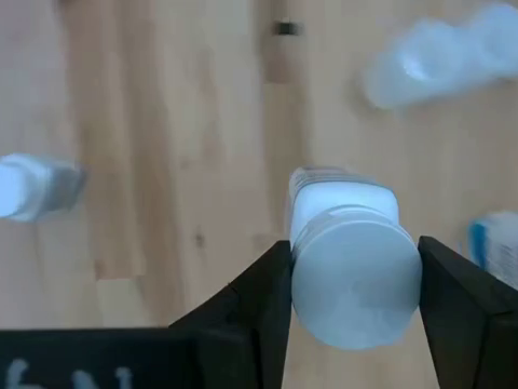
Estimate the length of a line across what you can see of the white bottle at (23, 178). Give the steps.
Physical size ≈ 5.1 cm
Edges: (19, 221), (26, 155)
Size in the image = √((26 − 19)² + (221 − 155)²) = 66 px
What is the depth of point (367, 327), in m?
0.096
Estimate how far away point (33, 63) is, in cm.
31.1
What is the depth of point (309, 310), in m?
0.094
